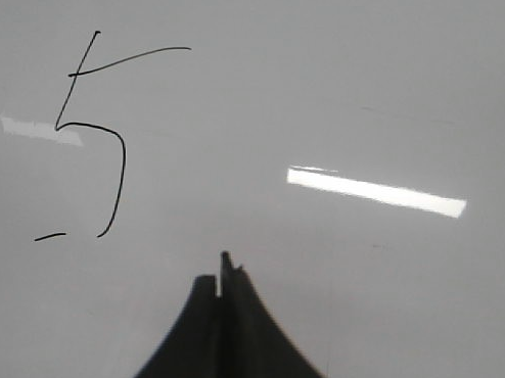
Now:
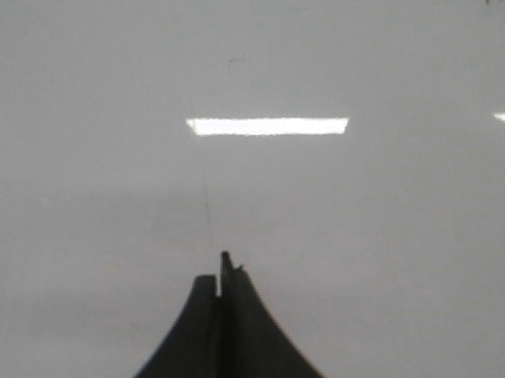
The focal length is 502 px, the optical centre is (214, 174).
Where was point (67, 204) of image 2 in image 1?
hidden
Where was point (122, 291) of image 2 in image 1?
out of view
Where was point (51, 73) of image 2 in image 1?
[224, 223]
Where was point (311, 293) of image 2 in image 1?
out of view
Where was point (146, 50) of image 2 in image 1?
[304, 223]
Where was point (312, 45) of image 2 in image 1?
[450, 252]
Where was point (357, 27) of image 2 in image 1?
[495, 245]
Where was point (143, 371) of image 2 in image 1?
on the gripper
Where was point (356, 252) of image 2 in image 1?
out of view
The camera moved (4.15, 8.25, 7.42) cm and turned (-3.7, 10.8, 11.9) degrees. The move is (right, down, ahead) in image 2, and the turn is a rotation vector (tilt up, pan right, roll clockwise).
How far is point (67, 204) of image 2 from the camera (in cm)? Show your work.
In image 1: hidden, so can't triangulate
Depth ≈ 32.0 cm
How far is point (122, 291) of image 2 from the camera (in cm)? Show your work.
In image 1: out of view, so can't triangulate
Depth ≈ 32.0 cm
